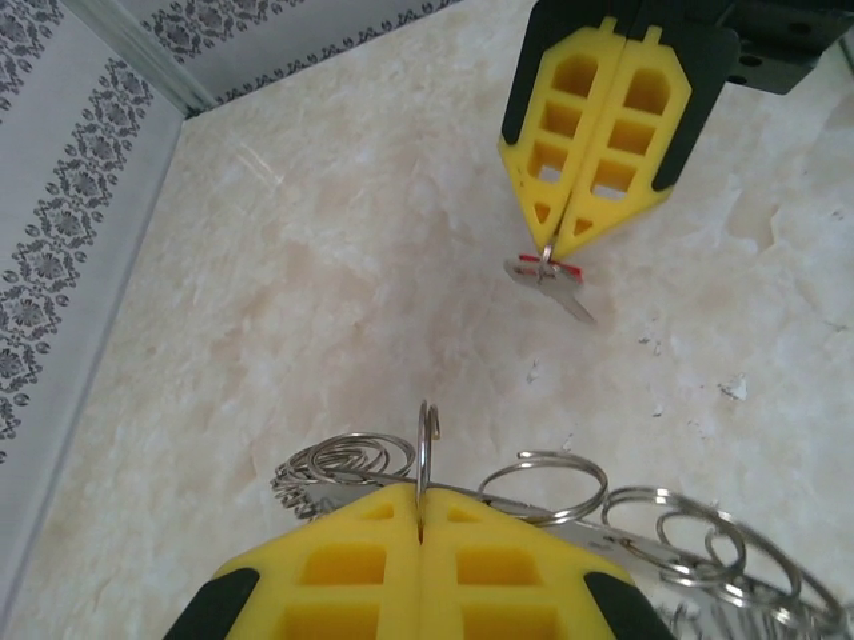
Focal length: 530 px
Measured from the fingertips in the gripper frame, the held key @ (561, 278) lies 5 centimeters to the right, 1 centimeter up and 9 centimeters forward.
